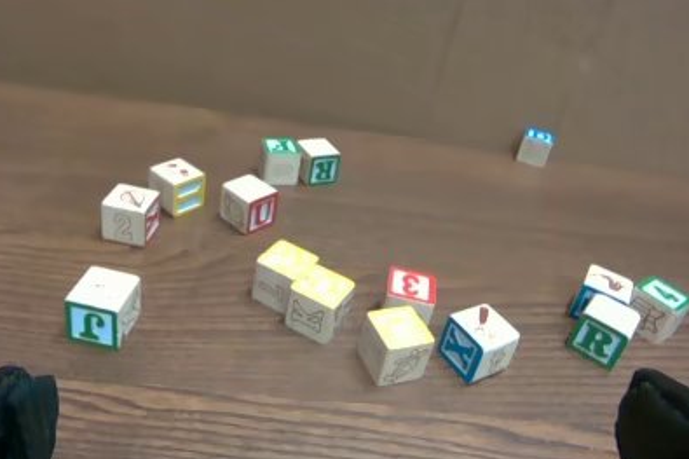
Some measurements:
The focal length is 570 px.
**If one sentence says the number block at (102, 301) is not left of centre and another says the number block at (102, 301) is not right of centre, which sentence is correct, the first or the second?**
The second.

**If I tell you to grab whichever is farther left in the image, which do you take, the yellow cube at (396, 339) or the number block at (102, 301)?**
The number block.

**If the gripper moved a little to the right in this view, would it get closer to the yellow cube at (396, 339)?**
Yes.

